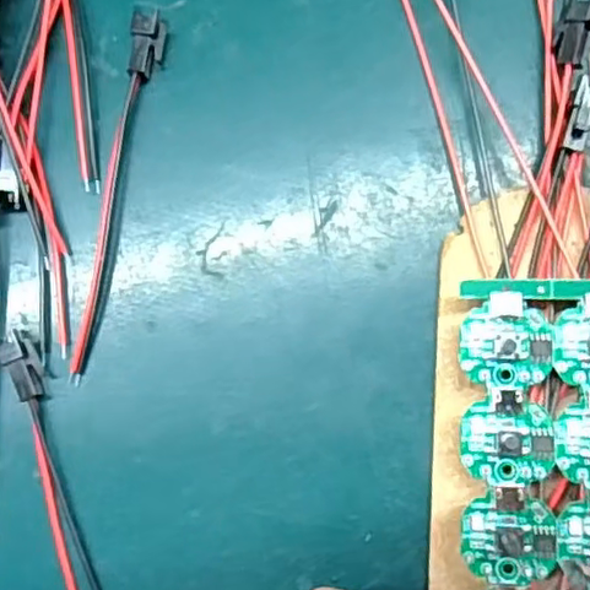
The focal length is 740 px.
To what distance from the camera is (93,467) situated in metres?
0.196

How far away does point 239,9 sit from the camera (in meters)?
0.207

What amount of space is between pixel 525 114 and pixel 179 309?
10.6 centimetres

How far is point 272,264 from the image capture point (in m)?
0.198

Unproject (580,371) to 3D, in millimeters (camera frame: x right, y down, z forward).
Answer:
(67, 18, 176)

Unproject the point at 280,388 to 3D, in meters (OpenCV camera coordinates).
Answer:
(-0.004, 0.024, 0.194)

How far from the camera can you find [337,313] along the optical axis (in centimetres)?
19.5

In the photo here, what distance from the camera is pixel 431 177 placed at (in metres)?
0.198

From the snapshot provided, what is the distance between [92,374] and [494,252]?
0.363ft

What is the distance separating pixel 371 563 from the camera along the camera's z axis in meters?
0.187

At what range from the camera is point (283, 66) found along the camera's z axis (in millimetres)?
204

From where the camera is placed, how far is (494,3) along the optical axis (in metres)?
0.202

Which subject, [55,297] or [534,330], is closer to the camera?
[534,330]

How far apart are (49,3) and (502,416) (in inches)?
6.41

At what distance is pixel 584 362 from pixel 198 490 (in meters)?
0.101

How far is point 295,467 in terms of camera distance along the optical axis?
0.192m

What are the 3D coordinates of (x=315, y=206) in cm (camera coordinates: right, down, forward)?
(0.6, -2.4, 19.9)

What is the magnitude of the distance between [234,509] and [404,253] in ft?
0.263

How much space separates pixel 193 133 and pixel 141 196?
0.023 meters
